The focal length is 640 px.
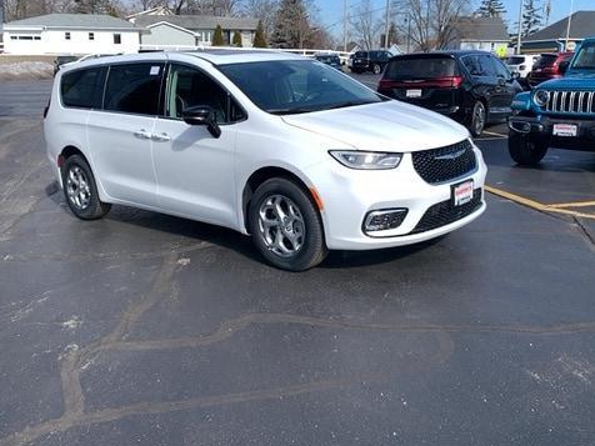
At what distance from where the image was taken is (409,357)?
12.6 ft

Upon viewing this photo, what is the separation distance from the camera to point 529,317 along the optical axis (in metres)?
4.36

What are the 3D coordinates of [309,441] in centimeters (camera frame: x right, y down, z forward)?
(6, 104, 306)

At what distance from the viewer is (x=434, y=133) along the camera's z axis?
16.9 ft

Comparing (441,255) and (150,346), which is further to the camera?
(441,255)

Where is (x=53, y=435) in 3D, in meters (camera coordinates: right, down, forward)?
(-1.21, 1.05, 3.13)

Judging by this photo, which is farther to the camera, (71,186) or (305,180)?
(71,186)

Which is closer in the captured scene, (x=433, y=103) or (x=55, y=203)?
(x=55, y=203)

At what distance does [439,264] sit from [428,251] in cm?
31

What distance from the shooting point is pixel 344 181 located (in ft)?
15.3

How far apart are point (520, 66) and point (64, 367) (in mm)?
37367

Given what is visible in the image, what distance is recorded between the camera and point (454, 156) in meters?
5.18

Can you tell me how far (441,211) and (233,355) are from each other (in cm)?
208

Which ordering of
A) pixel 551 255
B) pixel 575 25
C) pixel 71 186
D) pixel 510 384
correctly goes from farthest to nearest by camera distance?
pixel 575 25 > pixel 71 186 > pixel 551 255 > pixel 510 384

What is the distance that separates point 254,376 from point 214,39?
6767 centimetres

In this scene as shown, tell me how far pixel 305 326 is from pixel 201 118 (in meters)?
2.03

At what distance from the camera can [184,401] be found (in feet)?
11.2

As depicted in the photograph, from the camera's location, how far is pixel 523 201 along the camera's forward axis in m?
7.65

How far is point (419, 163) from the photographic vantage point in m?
4.87

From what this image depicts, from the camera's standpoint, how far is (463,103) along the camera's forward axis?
1273 cm

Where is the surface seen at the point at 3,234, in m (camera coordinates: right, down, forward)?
(-3.17, 0.12, 6.75)

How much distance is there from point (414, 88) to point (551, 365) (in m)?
9.86

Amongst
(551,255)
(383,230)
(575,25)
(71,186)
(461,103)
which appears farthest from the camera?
(575,25)
